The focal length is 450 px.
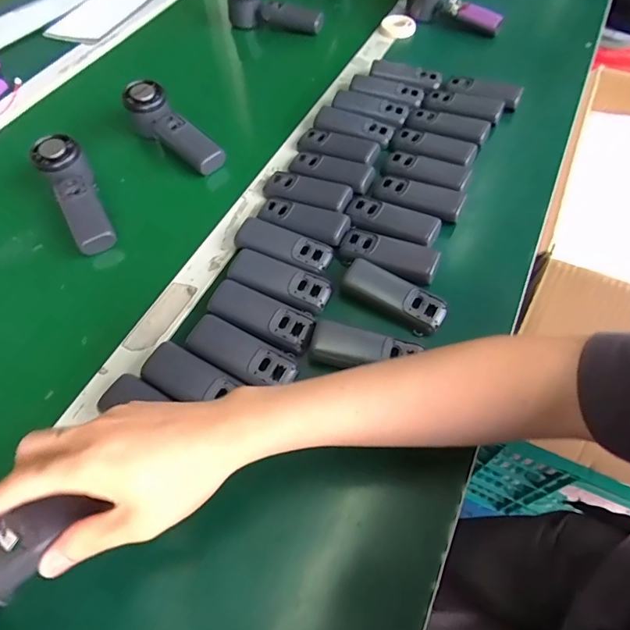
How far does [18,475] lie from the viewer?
275 mm

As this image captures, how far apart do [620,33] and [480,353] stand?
4.067 ft

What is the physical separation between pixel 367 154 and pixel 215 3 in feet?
2.198

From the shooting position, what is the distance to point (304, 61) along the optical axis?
79.0 centimetres

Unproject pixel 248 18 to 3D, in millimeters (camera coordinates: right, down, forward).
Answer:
(-112, -503, 756)

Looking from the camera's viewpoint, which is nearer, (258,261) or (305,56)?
(258,261)

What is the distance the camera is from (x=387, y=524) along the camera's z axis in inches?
19.76

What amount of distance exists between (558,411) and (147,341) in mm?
356

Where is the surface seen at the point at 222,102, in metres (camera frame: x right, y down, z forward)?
(-0.228, -0.527, 1.111)

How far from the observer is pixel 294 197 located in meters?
0.519

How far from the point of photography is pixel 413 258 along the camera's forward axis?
469mm

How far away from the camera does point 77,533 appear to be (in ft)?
0.896

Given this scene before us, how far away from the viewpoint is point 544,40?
0.961 m

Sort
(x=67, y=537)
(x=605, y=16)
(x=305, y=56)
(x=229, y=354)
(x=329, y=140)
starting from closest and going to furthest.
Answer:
1. (x=67, y=537)
2. (x=229, y=354)
3. (x=329, y=140)
4. (x=305, y=56)
5. (x=605, y=16)

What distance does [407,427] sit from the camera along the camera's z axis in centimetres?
31.7

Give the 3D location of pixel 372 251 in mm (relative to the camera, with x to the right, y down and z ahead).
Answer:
(61, -66, 473)

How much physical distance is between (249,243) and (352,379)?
0.746 ft

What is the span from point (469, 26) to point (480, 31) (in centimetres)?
2.1

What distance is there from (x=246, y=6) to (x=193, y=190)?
39.4cm

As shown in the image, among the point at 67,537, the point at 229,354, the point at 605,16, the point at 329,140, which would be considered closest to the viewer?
the point at 67,537

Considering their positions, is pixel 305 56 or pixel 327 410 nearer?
pixel 327 410

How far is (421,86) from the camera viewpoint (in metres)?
0.627

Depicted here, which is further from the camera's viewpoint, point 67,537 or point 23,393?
point 23,393
